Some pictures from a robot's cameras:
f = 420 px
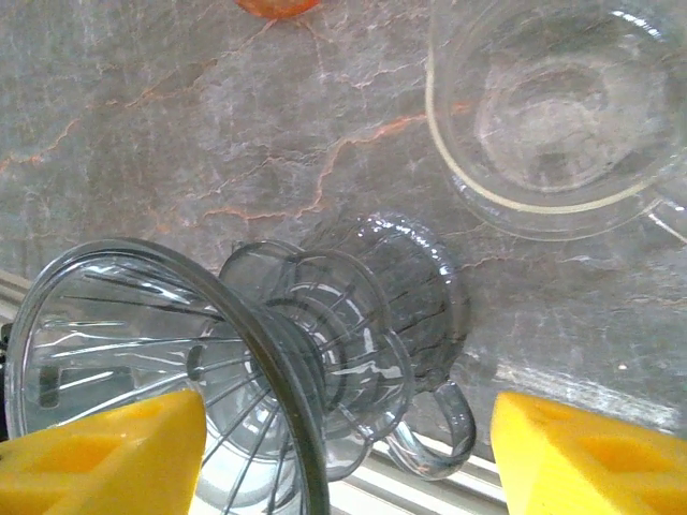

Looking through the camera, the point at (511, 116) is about 21.1 centimetres away.
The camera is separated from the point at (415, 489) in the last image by 25.9 centimetres.
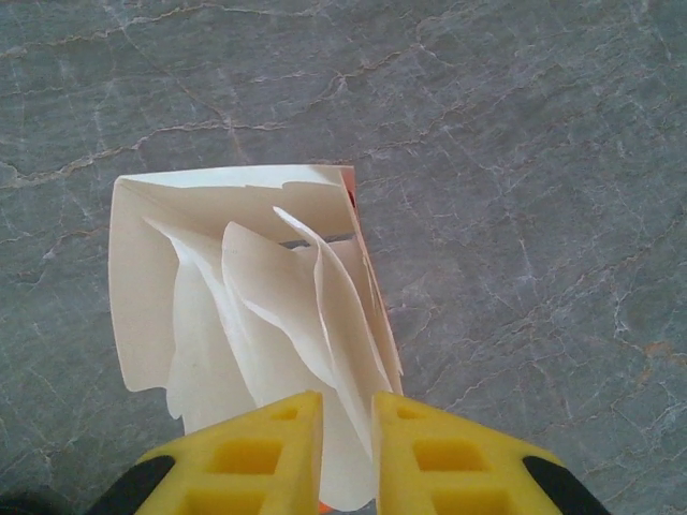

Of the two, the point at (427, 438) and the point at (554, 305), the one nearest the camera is the point at (427, 438).
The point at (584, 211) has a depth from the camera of 24.4 centimetres.
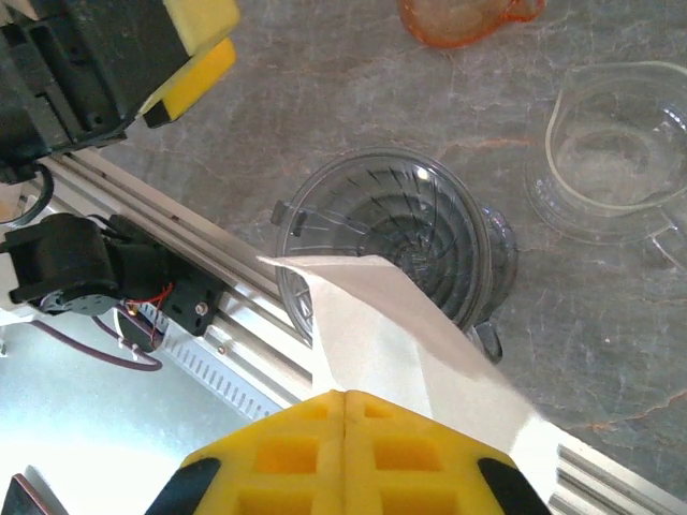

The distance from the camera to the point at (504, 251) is 31.0 centimetres.
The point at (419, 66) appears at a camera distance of 36.4 centimetres.
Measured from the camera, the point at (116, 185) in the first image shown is 34.4 centimetres away.
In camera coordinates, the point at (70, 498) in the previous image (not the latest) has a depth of 19.3 centimetres.
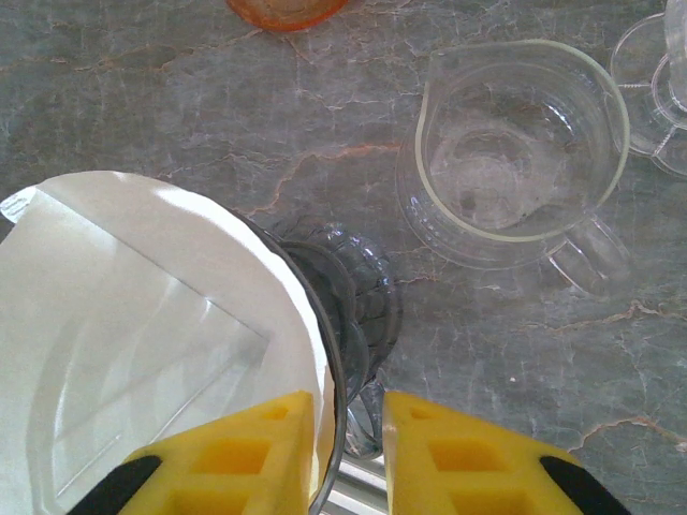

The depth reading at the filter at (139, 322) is 12.5 centimetres.
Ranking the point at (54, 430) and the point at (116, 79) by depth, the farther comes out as the point at (116, 79).
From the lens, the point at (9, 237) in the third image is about 35.2 centimetres away.
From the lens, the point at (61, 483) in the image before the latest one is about 56.8 centimetres away.
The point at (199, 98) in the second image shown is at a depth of 22.9 centimetres.
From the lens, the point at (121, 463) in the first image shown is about 6.2 centimetres away.
